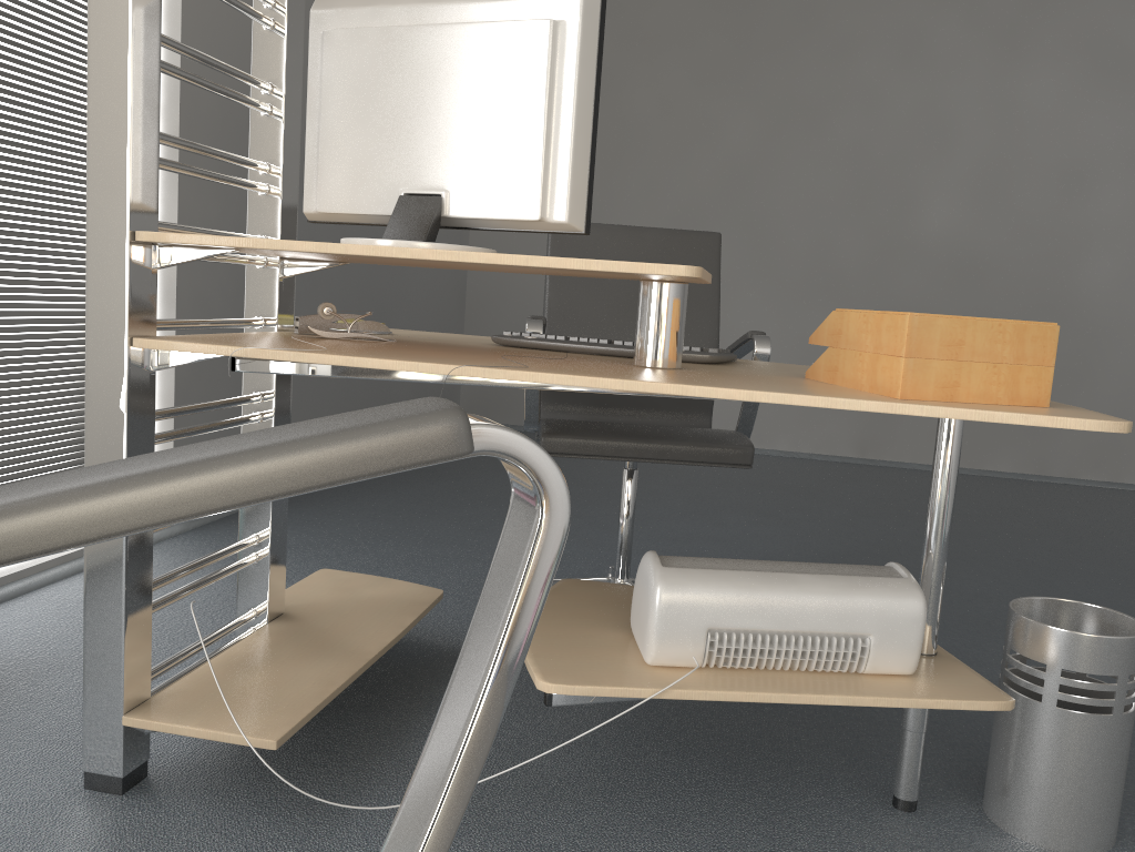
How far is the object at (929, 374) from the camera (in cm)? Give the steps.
Opposite edges: (809, 367), (1050, 389)
Actual size ≈ 36.6 cm
Size in the image = √((1050 − 809)² + (389 − 367)²) = 242 px
Focal length ≈ 980 px
Depth = focal length × actual size / size in the image = 980 × 36.6 / 242 = 148.2 cm
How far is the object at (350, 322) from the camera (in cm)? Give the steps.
Opposite edges: (299, 317), (392, 339)
Actual size ≈ 17.5 cm
Size in the image = √((392 − 299)² + (339 − 317)²) = 96 px
Depth = focal length × actual size / size in the image = 980 × 17.5 / 96 = 178.6 cm
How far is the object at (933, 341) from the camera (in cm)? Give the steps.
Opposite edges: (816, 329), (1057, 346)
Actual size ≈ 36.3 cm
Size in the image = √((1057 − 816)² + (346 − 329)²) = 242 px
Depth = focal length × actual size / size in the image = 980 × 36.3 / 242 = 147.0 cm
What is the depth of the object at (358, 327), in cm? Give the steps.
Opposite edges: (332, 327), (391, 332)
Actual size ≈ 12.6 cm
Size in the image = √((391 − 332)² + (332 − 327)²) = 59 px
Depth = focal length × actual size / size in the image = 980 × 12.6 / 59 = 209.3 cm
